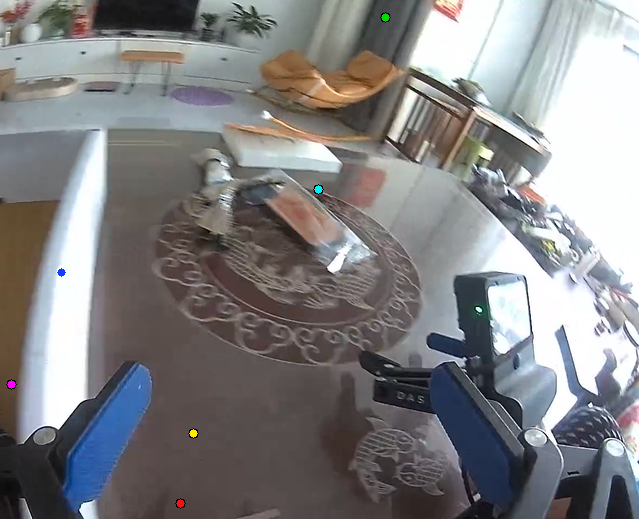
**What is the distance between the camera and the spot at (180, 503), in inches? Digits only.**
6.8

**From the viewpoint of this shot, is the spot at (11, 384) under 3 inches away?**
No

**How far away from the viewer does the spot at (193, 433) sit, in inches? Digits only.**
8.5

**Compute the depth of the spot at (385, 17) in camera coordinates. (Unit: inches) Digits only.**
88.0

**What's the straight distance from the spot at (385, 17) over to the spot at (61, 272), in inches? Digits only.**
117.4

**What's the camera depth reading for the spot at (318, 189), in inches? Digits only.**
22.2

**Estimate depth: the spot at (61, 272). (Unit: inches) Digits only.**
6.4

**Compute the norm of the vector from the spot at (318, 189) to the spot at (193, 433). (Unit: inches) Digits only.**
17.2

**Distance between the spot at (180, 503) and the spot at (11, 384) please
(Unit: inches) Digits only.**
6.5

